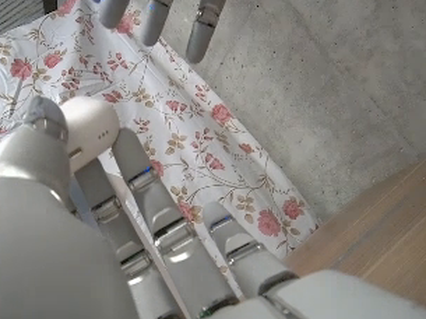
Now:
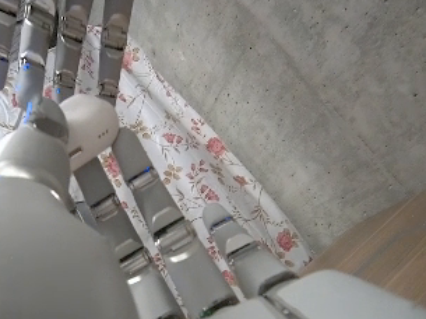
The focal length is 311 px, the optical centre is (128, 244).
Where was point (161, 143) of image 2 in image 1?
[164, 111]
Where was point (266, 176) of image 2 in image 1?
[272, 144]
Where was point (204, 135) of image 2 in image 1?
[209, 101]
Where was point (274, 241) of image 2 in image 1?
[280, 209]
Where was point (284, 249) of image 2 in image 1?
[290, 217]
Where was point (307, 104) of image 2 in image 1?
[317, 65]
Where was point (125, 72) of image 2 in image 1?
[126, 36]
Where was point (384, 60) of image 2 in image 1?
[400, 13]
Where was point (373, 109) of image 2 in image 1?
[386, 68]
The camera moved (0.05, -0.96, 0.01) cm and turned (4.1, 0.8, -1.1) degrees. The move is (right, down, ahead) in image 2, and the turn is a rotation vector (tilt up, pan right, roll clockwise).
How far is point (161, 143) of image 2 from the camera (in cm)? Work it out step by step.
Same point in image 1: (164, 111)
Lens distortion: small, but non-square pixels can throw off triangulation
Estimated depth ≈ 87.2 cm
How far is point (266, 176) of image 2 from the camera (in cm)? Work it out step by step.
Same point in image 1: (272, 144)
Lens distortion: small, but non-square pixels can throw off triangulation
Estimated depth ≈ 97.1 cm
